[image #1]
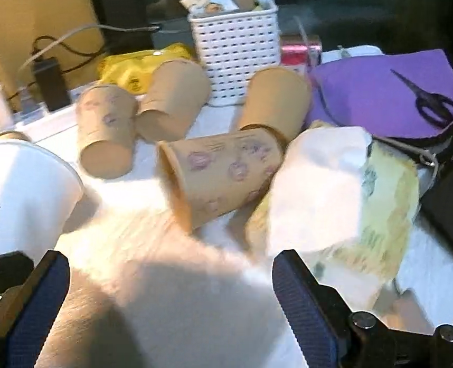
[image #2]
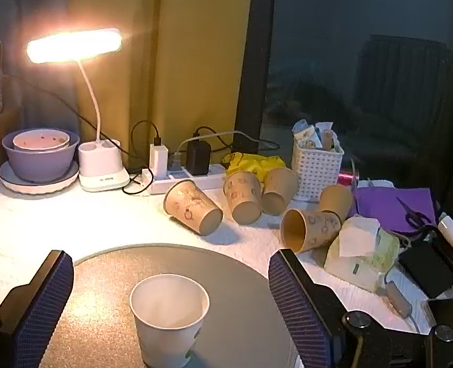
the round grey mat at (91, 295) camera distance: 36 cm
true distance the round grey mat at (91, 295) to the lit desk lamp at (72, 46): 37 cm
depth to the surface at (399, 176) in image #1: 21 cm
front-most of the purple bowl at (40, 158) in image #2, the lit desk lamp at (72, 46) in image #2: the lit desk lamp
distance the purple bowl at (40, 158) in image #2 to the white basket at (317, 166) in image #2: 54 cm
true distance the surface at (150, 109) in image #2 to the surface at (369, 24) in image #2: 63 cm
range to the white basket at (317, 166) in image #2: 65 cm
